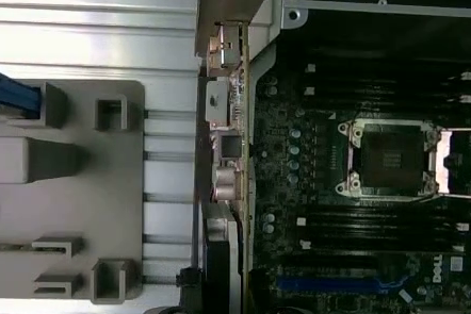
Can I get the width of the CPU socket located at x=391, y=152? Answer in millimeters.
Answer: 81mm
